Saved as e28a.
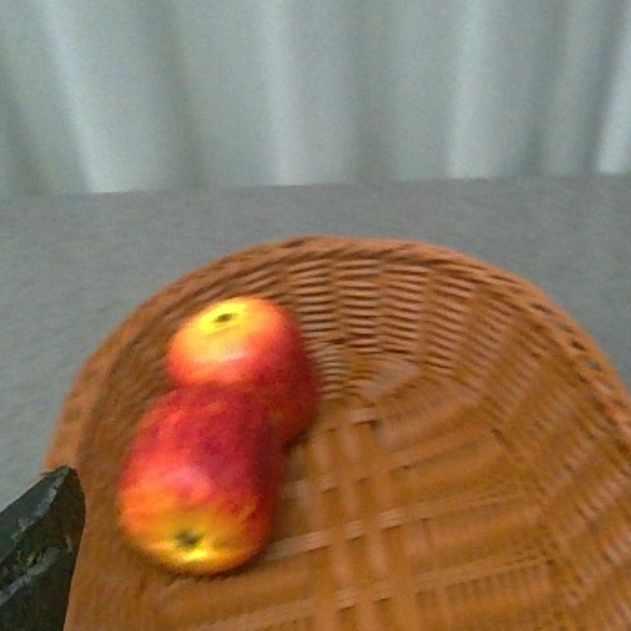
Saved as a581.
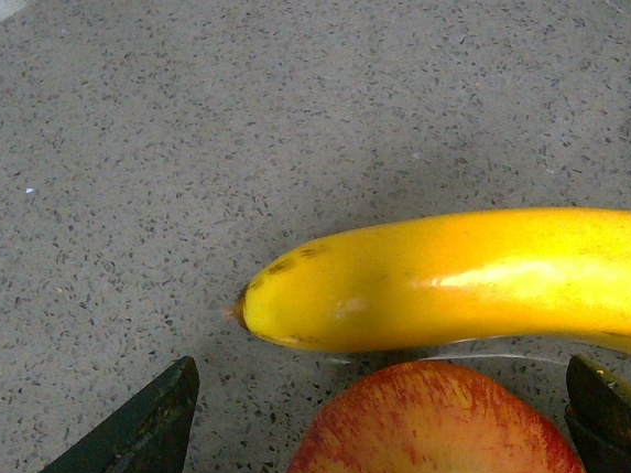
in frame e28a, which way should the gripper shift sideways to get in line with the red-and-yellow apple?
Left
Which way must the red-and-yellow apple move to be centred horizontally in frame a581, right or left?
Left
